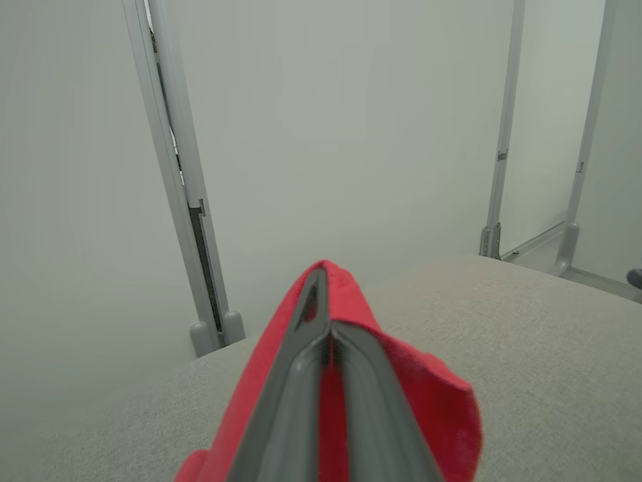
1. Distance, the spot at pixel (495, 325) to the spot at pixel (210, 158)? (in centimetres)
56.8
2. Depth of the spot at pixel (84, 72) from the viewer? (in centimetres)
51.6
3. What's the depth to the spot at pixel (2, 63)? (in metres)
0.463
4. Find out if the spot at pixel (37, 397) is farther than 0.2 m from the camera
Yep.
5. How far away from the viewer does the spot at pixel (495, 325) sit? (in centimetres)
41.7
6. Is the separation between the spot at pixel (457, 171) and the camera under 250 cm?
Yep.
